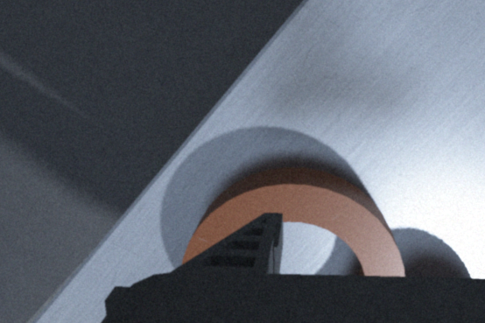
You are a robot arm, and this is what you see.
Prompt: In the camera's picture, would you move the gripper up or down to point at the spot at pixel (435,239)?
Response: down

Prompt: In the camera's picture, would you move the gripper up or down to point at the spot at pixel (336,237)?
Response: down

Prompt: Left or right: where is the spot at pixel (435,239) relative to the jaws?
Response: right

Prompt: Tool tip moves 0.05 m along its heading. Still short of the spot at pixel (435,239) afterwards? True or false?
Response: true

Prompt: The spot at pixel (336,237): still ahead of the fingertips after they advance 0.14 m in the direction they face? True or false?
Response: false

